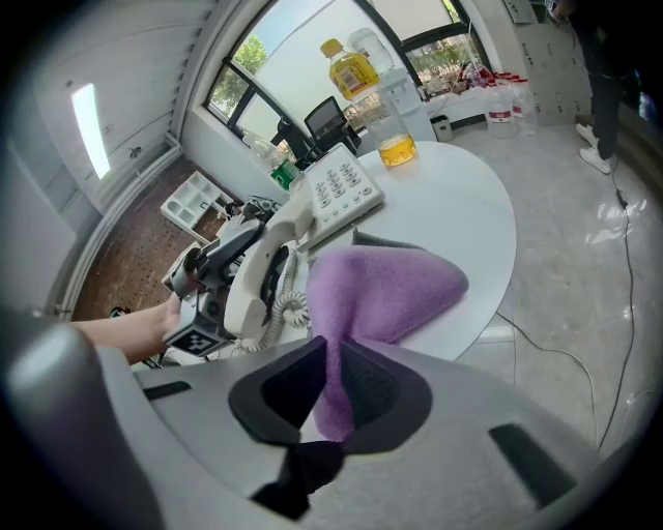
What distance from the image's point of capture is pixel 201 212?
2.325 metres

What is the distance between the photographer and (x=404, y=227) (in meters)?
0.168

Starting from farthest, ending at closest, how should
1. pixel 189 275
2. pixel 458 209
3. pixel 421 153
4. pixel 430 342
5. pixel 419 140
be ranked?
1. pixel 419 140
2. pixel 421 153
3. pixel 189 275
4. pixel 458 209
5. pixel 430 342

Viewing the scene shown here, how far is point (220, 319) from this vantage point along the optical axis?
158 mm

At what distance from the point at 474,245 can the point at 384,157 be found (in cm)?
22.8

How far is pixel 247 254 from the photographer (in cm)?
17.4

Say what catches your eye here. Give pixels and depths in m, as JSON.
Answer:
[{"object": "handset", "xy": [252, 274], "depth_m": 0.167}, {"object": "cloth", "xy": [390, 291], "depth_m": 0.111}]

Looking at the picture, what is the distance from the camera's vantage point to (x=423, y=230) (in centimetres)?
15.0

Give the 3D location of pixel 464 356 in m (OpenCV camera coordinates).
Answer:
(0.090, 0.066, 0.077)

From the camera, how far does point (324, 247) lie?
243 mm

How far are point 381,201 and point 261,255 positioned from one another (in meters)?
0.173

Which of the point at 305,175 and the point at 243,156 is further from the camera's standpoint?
the point at 243,156

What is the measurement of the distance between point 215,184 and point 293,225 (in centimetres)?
372.1

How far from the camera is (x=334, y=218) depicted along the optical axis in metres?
0.227

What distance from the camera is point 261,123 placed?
1934 millimetres

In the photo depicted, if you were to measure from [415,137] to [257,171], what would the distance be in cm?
251.5

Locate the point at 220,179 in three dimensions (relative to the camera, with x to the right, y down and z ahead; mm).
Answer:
(-2367, -1704, 2642)

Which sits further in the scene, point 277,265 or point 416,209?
point 277,265
